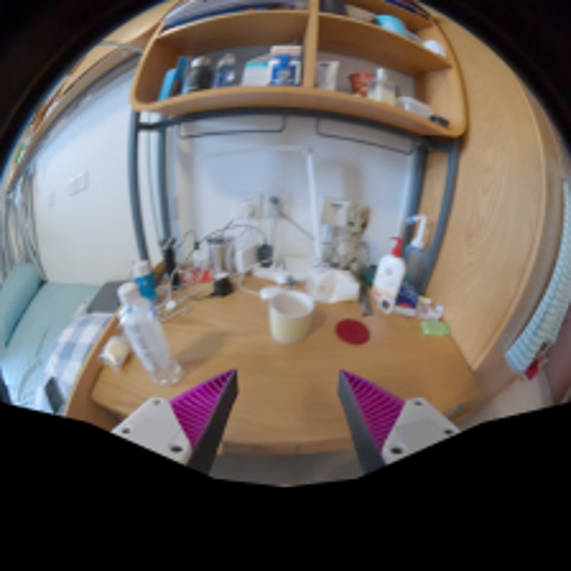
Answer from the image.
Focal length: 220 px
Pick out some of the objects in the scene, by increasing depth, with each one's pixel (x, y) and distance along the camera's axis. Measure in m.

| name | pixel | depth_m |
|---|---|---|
| clear plastic bottle | [138, 322] | 0.260 |
| blue bottle | [144, 276] | 0.485 |
| green sticky note | [429, 327] | 0.492 |
| red round coaster | [353, 332] | 0.500 |
| white cup | [291, 312] | 0.513 |
| white tissue pack | [325, 284] | 0.574 |
| black power adapter | [223, 286] | 0.583 |
| plush toy | [345, 248] | 0.639 |
| white power strip | [279, 276] | 0.656 |
| black power adapter | [266, 253] | 0.657 |

